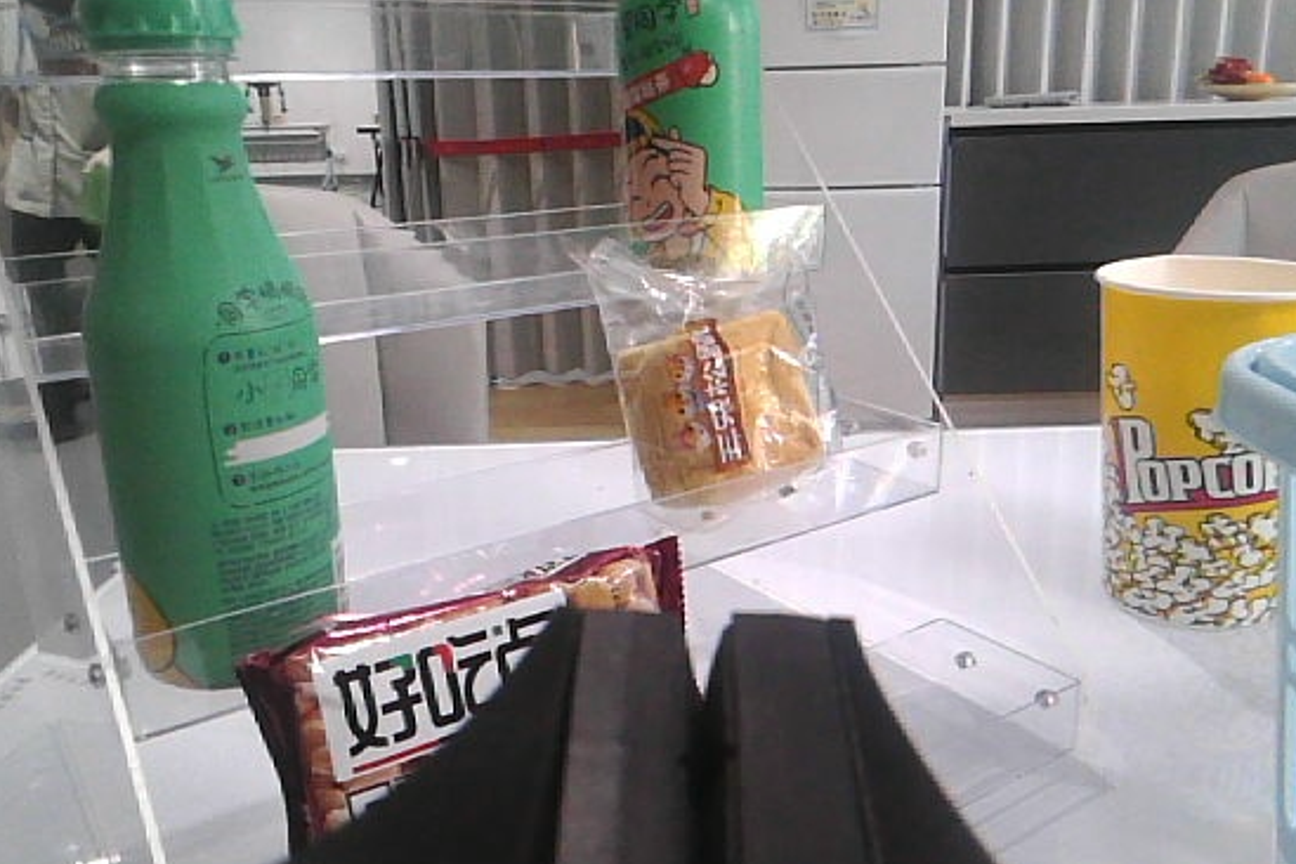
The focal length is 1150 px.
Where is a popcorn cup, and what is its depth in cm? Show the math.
Location: (1212, 461)
Opposite edges: (1206, 623), (1228, 258)
Apparent size = √((1228 − 1206)² + (623 − 258)²) = 366 px
Physical size ≈ 19.7 cm
Distance = focal length × physical size / apparent size = 1150 × 19.7 / 366 = 61.9 cm
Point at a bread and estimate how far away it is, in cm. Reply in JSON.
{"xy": [716, 402], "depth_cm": 46.7}
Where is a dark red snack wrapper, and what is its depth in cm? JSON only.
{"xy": [444, 673], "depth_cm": 34.2}
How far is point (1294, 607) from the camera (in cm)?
37.8
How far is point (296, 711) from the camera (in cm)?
32.2
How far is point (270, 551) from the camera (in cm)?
35.4
